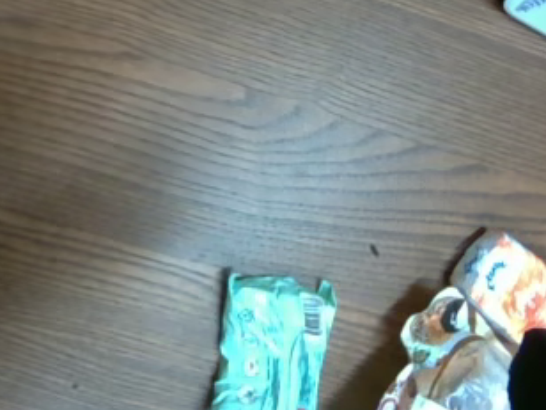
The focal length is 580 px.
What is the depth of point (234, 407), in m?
0.363
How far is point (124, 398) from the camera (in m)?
0.377
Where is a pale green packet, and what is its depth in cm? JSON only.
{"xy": [275, 315], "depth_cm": 36.8}
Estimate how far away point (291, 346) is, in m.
0.364
